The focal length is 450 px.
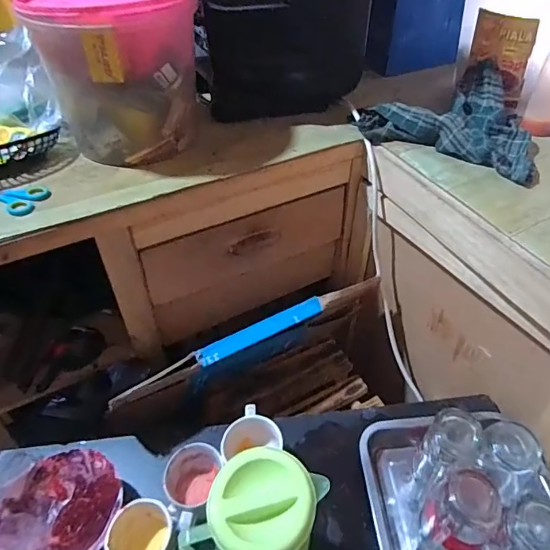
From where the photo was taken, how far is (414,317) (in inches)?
35.83

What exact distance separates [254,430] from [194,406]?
22.0 centimetres

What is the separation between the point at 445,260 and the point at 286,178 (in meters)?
0.308

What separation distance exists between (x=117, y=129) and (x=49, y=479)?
52.3cm

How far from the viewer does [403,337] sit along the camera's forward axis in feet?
3.112

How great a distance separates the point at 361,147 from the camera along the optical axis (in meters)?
0.841

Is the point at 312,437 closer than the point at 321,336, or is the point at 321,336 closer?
the point at 312,437

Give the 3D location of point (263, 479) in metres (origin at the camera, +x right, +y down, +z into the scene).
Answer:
(-0.012, 0.215, 0.502)

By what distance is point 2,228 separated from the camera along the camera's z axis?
649 millimetres

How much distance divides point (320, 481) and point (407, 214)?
472 mm

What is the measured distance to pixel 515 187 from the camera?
704 millimetres

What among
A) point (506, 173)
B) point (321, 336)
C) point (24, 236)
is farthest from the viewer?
point (321, 336)

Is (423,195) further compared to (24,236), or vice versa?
(423,195)

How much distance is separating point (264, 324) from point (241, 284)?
5.56 inches

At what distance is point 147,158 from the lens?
757mm

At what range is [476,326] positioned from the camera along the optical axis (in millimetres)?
773

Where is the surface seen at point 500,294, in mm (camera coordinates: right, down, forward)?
(337, 29, 662)

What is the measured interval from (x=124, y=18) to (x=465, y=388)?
827 millimetres

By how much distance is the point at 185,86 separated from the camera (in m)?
0.727

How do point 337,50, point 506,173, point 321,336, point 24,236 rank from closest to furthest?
point 24,236 < point 506,173 < point 337,50 < point 321,336

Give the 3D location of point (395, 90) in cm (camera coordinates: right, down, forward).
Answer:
(27.0, -41.4, 97.2)

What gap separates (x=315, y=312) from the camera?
32.99 inches

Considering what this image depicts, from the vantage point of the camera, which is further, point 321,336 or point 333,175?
point 321,336
